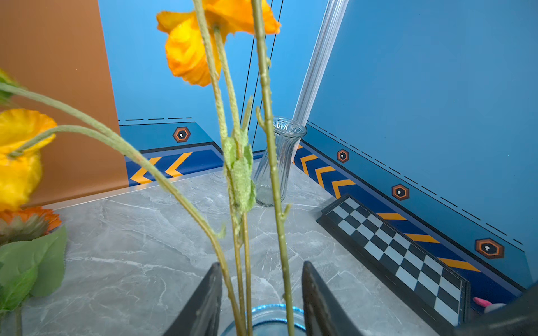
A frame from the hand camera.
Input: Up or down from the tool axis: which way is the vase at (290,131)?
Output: down
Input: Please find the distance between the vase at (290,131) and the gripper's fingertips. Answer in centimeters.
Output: 39.6 centimetres
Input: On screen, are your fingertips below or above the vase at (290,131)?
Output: below
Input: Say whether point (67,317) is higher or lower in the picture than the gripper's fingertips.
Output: lower
